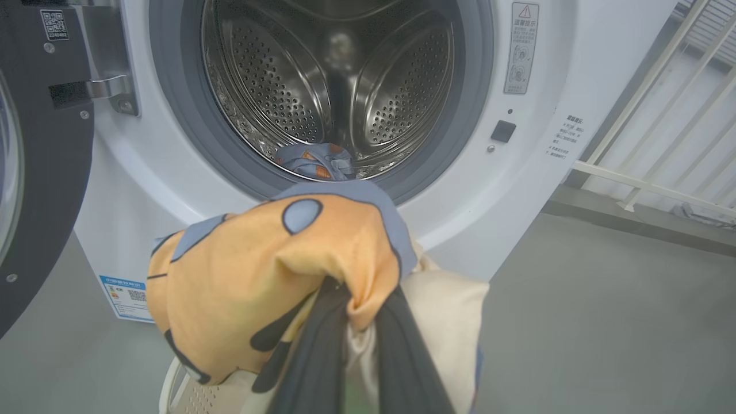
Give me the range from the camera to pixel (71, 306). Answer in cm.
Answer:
44.8 cm
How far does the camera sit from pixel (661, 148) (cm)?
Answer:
113.2 cm
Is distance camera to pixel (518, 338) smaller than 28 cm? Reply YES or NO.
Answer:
NO
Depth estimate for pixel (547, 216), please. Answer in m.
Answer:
1.163 m
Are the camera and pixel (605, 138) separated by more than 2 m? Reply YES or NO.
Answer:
NO
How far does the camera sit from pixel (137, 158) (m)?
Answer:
0.298 m
